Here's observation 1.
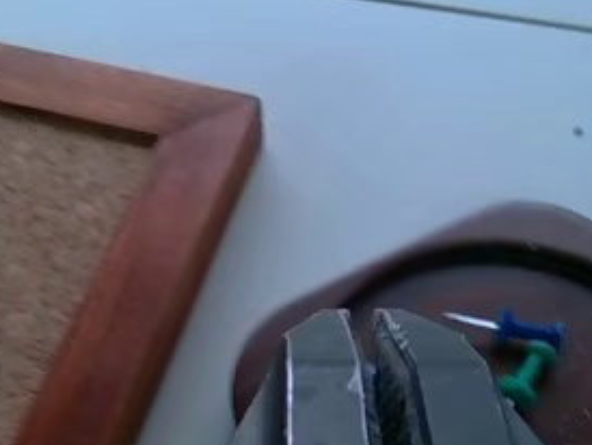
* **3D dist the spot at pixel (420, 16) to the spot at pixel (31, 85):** 9.8 cm
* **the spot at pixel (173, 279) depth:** 17.2 cm
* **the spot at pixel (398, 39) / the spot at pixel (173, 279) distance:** 8.7 cm
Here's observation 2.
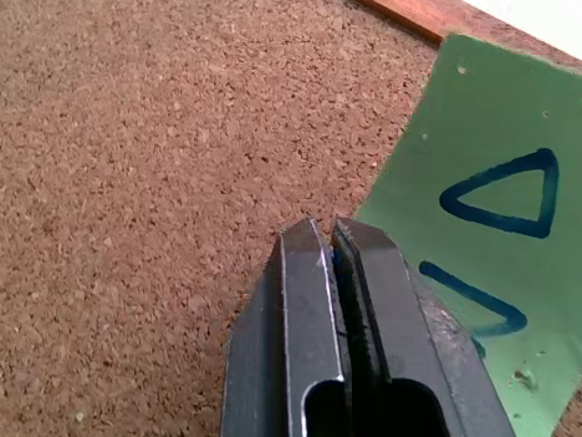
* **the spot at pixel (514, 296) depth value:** 9.7 cm
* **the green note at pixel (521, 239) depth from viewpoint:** 9.5 cm
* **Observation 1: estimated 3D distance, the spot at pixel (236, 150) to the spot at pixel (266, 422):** 12.4 cm
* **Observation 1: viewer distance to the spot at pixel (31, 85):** 21.0 cm
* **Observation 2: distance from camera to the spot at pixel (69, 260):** 11.1 cm
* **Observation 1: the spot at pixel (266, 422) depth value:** 7.3 cm
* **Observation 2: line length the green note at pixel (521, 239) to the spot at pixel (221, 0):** 11.7 cm
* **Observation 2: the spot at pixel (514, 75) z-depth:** 9.3 cm
